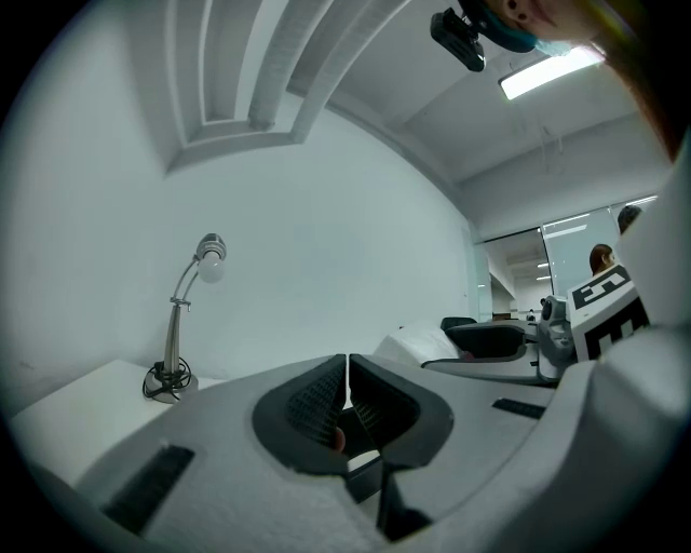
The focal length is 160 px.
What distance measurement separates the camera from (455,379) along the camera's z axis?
0.062 m

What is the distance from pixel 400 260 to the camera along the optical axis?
37.16 inches

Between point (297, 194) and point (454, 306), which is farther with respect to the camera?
point (454, 306)

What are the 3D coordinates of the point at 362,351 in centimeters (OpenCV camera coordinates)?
(7.4, 35.4, 71.7)

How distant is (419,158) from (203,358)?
8.875 ft

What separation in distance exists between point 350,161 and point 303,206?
488 mm

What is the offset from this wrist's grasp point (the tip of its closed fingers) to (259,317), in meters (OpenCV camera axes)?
(-0.309, 0.090, 0.409)

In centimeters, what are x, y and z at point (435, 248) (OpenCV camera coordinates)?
(72.3, -21.7, 121.4)

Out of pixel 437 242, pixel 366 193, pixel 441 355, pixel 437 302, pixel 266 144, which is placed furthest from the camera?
pixel 437 242

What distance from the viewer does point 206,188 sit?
0.469m

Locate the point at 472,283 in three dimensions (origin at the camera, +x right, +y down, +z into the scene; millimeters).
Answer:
(1454, 90, 1608)

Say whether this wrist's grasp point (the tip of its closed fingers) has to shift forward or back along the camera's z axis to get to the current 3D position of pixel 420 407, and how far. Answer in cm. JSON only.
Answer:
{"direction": "back", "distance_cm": 6.3}

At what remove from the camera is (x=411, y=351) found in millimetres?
138

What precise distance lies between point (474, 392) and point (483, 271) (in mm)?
2542

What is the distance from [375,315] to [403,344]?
66.0cm

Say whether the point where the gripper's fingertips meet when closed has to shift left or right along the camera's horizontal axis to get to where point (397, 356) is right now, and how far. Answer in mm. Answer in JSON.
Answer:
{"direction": "right", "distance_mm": 41}

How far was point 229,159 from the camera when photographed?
0.523 meters

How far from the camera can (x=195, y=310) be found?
411 millimetres

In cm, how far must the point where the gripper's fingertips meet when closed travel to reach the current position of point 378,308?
71.9

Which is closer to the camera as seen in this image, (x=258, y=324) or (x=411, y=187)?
(x=258, y=324)

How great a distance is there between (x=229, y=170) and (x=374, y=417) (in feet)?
2.784

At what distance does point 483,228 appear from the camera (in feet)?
6.883

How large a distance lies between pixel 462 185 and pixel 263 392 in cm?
366.6

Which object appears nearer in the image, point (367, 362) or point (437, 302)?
point (367, 362)

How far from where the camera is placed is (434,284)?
1131 millimetres

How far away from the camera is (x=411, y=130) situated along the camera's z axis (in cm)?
170.9

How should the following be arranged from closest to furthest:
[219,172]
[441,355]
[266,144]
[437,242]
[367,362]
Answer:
[367,362]
[441,355]
[219,172]
[266,144]
[437,242]
